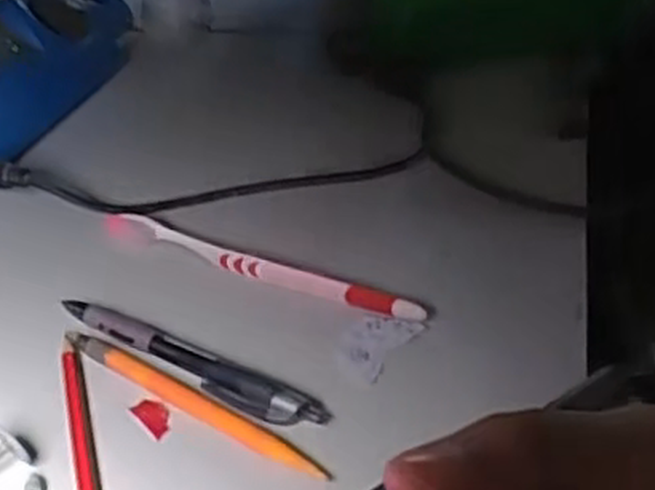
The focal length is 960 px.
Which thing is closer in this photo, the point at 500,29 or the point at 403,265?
the point at 403,265

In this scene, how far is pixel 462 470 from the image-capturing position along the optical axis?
17.3 cm

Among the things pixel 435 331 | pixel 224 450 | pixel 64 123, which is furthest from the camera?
pixel 64 123

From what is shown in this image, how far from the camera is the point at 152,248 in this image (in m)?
0.47

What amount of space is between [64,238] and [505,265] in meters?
0.22

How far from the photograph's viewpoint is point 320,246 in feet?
1.53

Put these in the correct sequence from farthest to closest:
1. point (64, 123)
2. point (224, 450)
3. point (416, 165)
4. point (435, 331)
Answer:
point (64, 123) > point (416, 165) > point (435, 331) > point (224, 450)

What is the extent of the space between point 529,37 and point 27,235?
0.38 metres

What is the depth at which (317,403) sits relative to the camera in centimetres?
37.6

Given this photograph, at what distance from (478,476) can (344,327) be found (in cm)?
24.8

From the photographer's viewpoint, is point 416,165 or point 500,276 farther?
point 416,165

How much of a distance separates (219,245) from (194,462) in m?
0.14

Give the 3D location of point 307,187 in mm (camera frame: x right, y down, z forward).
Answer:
(-11, -31, 514)

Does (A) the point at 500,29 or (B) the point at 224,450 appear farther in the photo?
(A) the point at 500,29

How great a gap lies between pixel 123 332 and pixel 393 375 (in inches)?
4.70

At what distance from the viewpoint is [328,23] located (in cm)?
69.4

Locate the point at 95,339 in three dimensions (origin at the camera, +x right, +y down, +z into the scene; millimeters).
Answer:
(-102, 42, 415)

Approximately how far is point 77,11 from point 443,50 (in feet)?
0.81

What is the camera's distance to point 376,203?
498mm

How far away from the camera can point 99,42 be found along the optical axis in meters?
0.66

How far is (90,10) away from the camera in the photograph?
2.155ft

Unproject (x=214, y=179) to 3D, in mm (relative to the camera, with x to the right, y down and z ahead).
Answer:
(-79, -46, 670)

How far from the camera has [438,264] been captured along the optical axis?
0.46 metres
